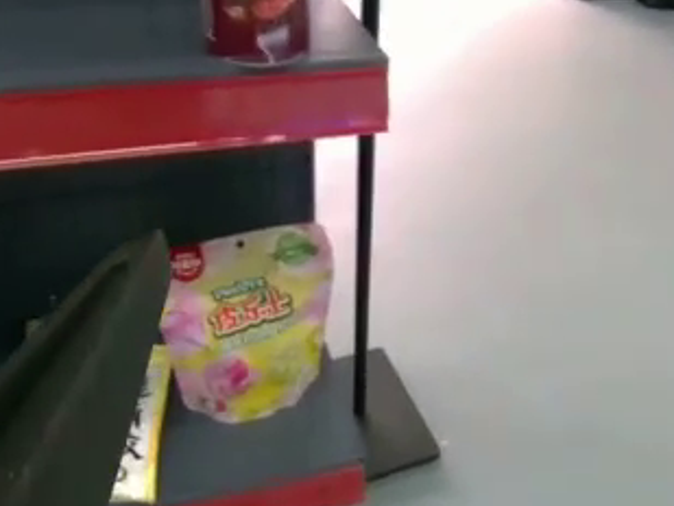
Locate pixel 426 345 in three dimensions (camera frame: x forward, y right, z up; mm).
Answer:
(1529, 196, -200)

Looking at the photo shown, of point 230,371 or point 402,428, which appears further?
point 402,428

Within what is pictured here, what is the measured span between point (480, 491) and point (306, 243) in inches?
30.27

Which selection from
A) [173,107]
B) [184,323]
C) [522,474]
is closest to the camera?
[173,107]

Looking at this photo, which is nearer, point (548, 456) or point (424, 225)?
point (548, 456)

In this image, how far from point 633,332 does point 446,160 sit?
2.488ft

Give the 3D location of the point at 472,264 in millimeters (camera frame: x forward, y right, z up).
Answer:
(1740, 334, -32)

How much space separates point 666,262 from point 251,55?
5.300 feet

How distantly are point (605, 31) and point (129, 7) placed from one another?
274.5cm

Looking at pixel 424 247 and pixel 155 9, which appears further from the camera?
pixel 424 247

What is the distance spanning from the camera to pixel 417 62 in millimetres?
2559

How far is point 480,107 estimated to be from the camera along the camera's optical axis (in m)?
2.331

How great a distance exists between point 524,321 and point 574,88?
1212 mm

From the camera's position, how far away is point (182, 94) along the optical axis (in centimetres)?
42.8

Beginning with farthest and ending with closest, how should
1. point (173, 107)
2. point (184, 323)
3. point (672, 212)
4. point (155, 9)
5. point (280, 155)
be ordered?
point (672, 212) > point (280, 155) > point (184, 323) > point (155, 9) > point (173, 107)

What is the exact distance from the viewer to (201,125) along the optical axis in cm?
43.5

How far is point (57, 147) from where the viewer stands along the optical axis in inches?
16.49

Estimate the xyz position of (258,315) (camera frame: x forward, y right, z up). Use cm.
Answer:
(69.9, -7.2, -6.1)

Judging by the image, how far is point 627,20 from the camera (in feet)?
9.815

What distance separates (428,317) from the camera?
1.594 metres

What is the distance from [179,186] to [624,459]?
38.73 inches

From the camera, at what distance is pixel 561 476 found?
1.284m

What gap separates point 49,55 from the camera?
17.67 inches
